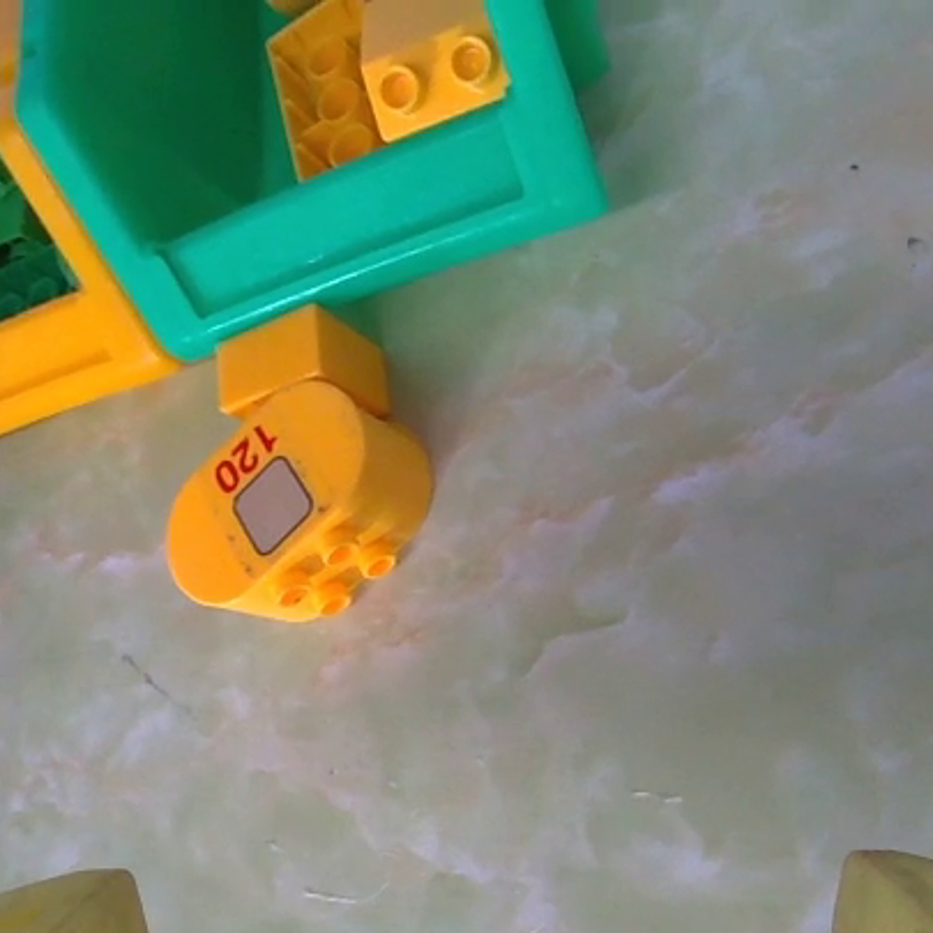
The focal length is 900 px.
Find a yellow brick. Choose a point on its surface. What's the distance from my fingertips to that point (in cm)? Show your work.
Where the fingertips would meet: at (488, 905), depth ≈ 9.3 cm
Yellow brick: at (431, 56), depth ≈ 18.6 cm
Ahead = object depth - fingertip depth = 18.6 - 9.3 = 9.3 cm
Right of the fingertips ≈ -1.0 cm
Down from the fingertips ≈ -14.0 cm
Distance = √(ahead² + right² + down²) = √(9.3² + (-1.0)² + (-14.0)²) = 16.8 cm
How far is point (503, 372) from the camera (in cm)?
22.5
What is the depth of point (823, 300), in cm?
19.1
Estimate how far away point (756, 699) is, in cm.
18.2
